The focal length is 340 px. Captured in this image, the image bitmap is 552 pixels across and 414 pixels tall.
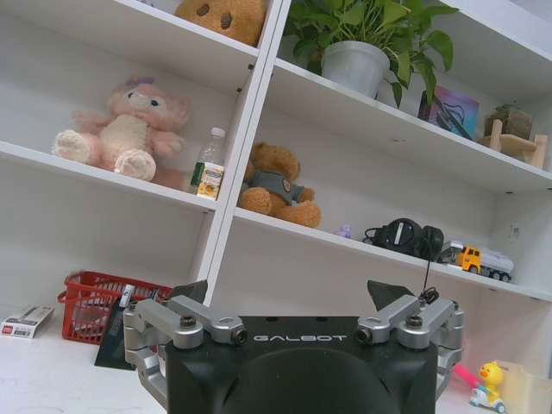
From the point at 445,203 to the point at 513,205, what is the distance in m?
0.234

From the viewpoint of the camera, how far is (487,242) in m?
1.197

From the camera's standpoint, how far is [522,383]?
2.899 ft

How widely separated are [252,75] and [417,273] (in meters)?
0.813

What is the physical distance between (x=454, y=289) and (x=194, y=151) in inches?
38.04

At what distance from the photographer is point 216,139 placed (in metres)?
0.800

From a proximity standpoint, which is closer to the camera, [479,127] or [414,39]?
[414,39]

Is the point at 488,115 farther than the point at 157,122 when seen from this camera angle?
Yes

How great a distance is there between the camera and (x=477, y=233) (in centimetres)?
118.6

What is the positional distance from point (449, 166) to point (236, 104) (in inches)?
27.35

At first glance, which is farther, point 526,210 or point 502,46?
point 526,210

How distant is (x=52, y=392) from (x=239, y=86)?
2.454 ft

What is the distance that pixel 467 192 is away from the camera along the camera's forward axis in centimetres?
118.0

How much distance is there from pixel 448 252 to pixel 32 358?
3.261ft

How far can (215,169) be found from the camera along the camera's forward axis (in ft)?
2.372

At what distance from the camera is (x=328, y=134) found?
1028mm

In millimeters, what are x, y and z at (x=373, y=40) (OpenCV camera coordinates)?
(248, -414, 819)

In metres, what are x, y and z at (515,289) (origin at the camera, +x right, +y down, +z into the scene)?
(0.666, 0.220, 0.916)

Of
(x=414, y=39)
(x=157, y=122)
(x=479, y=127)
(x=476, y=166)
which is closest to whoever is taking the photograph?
(x=157, y=122)

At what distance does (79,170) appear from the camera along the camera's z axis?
0.619 meters

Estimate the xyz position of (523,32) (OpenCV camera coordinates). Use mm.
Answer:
(1012, -714, 1352)

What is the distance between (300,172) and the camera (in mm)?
995

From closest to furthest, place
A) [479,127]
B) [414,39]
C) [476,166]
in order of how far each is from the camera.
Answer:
[414,39] → [476,166] → [479,127]
